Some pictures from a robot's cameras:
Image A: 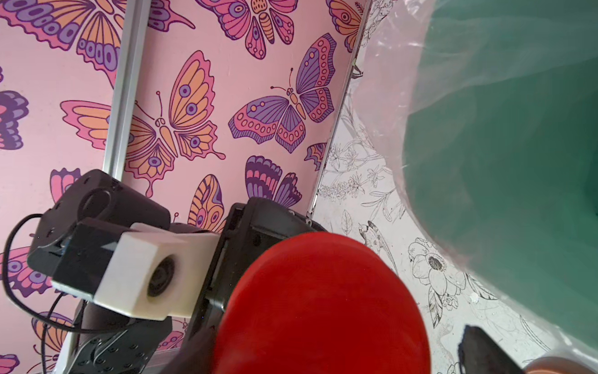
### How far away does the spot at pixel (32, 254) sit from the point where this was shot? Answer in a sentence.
Looking through the camera, the spot at pixel (32, 254) is about 22.6 centimeters away.

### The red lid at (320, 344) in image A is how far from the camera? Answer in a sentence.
Measured from the camera, the red lid at (320, 344) in image A is 8.7 centimeters away.

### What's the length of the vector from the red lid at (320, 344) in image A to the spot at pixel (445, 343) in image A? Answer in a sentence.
The distance separating the red lid at (320, 344) in image A and the spot at pixel (445, 343) in image A is roughly 40.6 centimeters.

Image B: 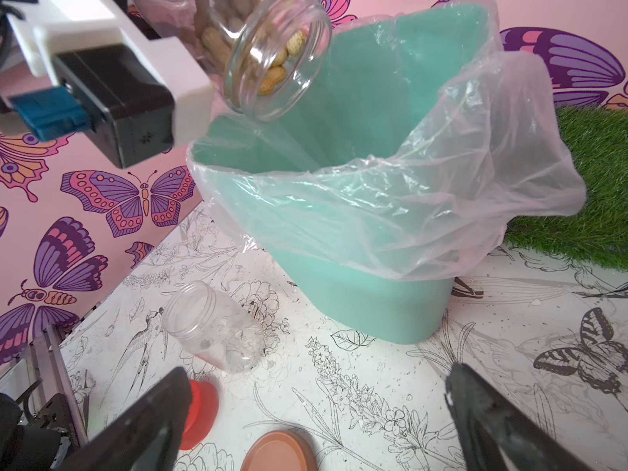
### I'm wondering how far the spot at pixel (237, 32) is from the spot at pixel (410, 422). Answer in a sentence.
Taking depth into account, the spot at pixel (410, 422) and the spot at pixel (237, 32) are 34.5 centimeters apart.

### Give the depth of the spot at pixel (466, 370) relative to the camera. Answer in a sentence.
The image puts the spot at pixel (466, 370) at a depth of 8.7 centimeters.

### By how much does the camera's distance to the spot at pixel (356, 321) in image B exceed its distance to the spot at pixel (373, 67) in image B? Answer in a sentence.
The camera's distance to the spot at pixel (356, 321) in image B is greater than its distance to the spot at pixel (373, 67) in image B by 4.5 centimeters.

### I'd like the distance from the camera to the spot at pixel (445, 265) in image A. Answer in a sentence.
As far as I can tell, the spot at pixel (445, 265) in image A is 41.4 centimeters from the camera.

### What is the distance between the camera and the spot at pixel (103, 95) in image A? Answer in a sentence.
The spot at pixel (103, 95) in image A sits 54.8 centimeters from the camera.

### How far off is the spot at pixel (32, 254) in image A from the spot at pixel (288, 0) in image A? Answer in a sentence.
As the crow flies, the spot at pixel (288, 0) in image A to the spot at pixel (32, 254) in image A is 56.8 centimeters.

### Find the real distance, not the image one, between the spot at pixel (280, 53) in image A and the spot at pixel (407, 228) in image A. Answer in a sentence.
The Euclidean distance from the spot at pixel (280, 53) in image A to the spot at pixel (407, 228) in image A measures 41.9 centimeters.

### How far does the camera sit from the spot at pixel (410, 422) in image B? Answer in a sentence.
The distance between the lens and the spot at pixel (410, 422) in image B is 27.3 centimeters.

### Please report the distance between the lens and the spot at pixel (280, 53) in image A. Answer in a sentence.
The estimated depth of the spot at pixel (280, 53) in image A from the camera is 63.9 centimeters.

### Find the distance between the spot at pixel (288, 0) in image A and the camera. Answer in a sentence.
The spot at pixel (288, 0) in image A lies at roughly 60.9 centimeters from the camera.

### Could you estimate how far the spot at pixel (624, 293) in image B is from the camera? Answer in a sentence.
As far as I can tell, the spot at pixel (624, 293) in image B is 27.0 centimeters from the camera.

